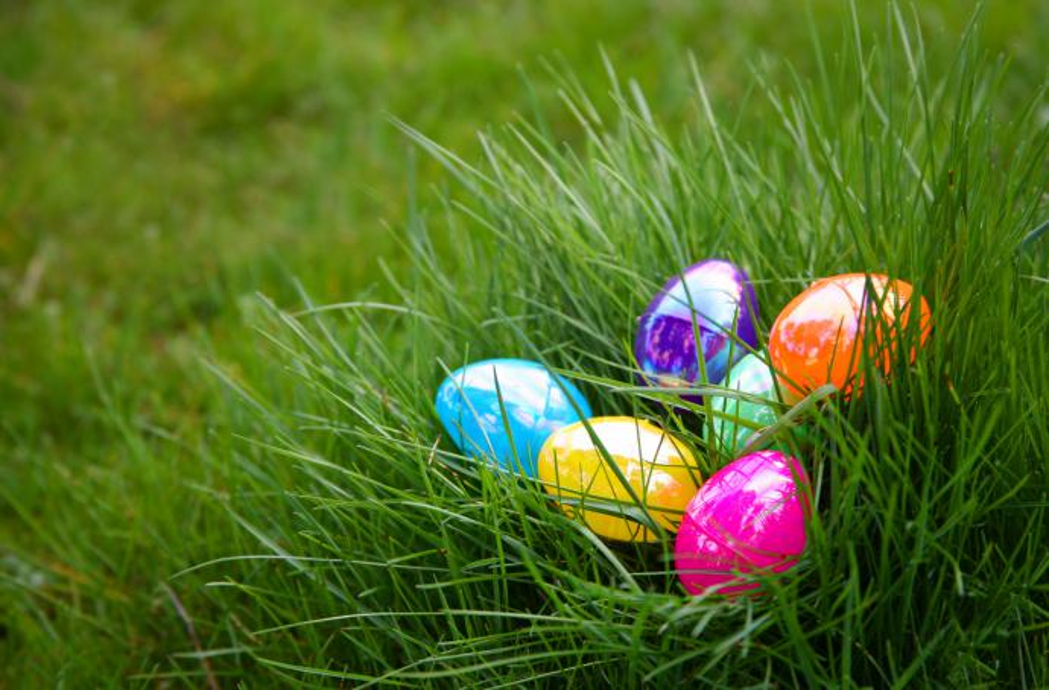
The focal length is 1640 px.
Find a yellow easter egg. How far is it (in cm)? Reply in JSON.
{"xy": [607, 488], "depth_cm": 57.3}
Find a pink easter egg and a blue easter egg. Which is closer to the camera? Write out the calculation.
Pink easter egg: pixel (744, 523), depth: about 53.7 cm
Blue easter egg: pixel (520, 405), depth: about 60.7 cm
Comparison: 53.7 < 60.7
Answer: pink easter egg
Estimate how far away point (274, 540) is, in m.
0.653
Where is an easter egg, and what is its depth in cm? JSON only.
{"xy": [841, 332], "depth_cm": 55.7}
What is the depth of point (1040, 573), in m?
0.519
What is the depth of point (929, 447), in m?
0.533
